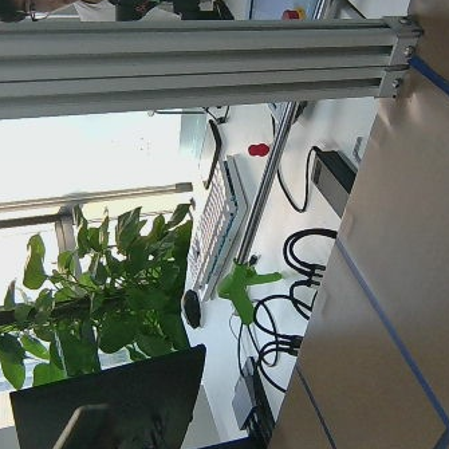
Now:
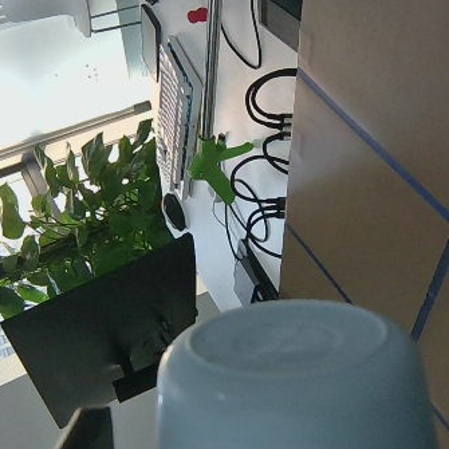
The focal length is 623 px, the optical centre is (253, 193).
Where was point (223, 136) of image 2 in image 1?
[255, 258]
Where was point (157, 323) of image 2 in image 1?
[152, 422]
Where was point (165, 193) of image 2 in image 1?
[188, 288]
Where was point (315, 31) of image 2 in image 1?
[358, 214]
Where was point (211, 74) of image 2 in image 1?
[258, 205]
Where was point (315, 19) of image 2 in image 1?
[361, 205]
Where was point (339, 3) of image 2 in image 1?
[384, 201]
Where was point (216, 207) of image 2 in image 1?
[233, 319]
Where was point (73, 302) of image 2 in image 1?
[79, 387]
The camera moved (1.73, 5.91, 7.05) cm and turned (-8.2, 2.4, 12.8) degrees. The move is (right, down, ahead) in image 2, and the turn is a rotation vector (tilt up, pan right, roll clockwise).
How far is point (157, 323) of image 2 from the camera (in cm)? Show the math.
In image 1: (152, 422)
Lens distortion: small
With the camera's turn undone = (152, 422) rotated by (8.2, -2.4, -12.8) degrees = (172, 346)
Parallax in y = 346 - 323 = 23 px
Pixels from centre = 346 - 193 = 153 px
Depth = (focal length · move down - pixels from centre · move ahead) / parallax = (623 · 5.91 - 153 · 7.05) / 23 = (3681.93 - 1078.65) / 23 = 2603.28 / 23 = 113.2 cm
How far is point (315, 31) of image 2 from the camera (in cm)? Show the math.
In image 1: (358, 214)
Lens distortion: small
With the camera's turn undone = (358, 214) rotated by (8.2, -2.4, -12.8) degrees = (324, 104)
Parallax in y = 104 - 31 = 73 px
Pixels from centre = 104 - 193 = -89 px
Depth = (focal length · move down - pixels from centre · move ahead) / parallax = (623 · 5.91 - (-89) · 7.05) / 73 = (3681.93 - (-627.45)) / 73 = 4309.38 / 73 = 59.0 cm
